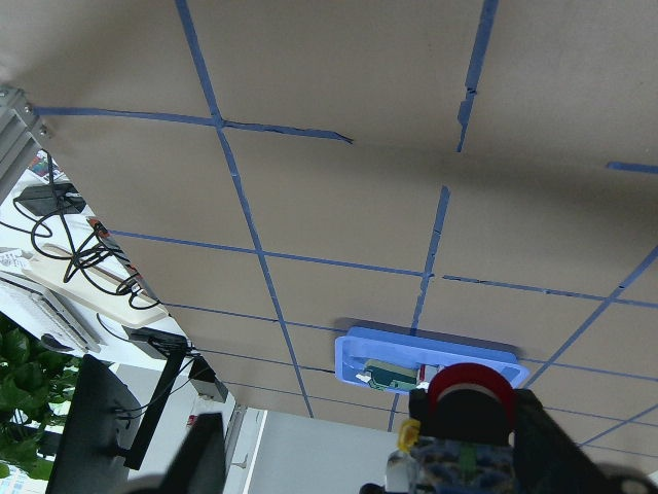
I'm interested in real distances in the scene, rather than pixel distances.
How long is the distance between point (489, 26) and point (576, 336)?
539 mm

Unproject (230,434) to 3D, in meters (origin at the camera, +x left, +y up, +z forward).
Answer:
(0.330, -0.617, 1.572)

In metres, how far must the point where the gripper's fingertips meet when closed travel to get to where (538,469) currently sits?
0.054

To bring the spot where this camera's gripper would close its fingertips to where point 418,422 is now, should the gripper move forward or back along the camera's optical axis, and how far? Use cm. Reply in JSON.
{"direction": "forward", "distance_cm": 3.1}

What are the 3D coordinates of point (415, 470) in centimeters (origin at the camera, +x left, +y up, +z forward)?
(-3.0, -8.0, 17.1)

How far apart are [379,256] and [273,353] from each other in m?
0.497

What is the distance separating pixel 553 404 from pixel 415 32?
889 millimetres

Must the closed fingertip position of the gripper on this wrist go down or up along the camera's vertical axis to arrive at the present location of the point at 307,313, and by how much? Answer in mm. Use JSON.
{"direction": "down", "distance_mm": 58}

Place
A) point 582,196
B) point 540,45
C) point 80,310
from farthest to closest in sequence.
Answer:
point 80,310, point 582,196, point 540,45

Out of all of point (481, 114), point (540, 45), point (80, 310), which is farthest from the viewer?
point (80, 310)

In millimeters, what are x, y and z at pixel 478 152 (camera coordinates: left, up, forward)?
(-141, 90, 456)

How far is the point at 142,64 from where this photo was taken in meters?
0.441

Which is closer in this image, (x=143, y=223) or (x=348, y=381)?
(x=143, y=223)

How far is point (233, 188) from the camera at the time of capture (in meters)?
0.573

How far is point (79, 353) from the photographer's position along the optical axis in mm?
1557

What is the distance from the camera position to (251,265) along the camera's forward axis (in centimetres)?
72.8

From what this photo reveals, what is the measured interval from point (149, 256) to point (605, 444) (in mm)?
1125

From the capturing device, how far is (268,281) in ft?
2.497

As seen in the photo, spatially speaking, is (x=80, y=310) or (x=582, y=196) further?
(x=80, y=310)

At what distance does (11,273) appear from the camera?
1.064 meters

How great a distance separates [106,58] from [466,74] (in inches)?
12.80

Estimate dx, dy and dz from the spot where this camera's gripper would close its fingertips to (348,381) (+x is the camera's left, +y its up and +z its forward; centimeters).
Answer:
(-2.4, -22.7, 85.5)

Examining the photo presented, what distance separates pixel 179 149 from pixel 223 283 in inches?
12.41

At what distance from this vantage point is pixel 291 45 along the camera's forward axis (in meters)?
0.397

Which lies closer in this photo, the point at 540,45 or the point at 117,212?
the point at 540,45

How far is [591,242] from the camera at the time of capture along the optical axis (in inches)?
21.03

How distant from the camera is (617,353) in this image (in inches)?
29.35
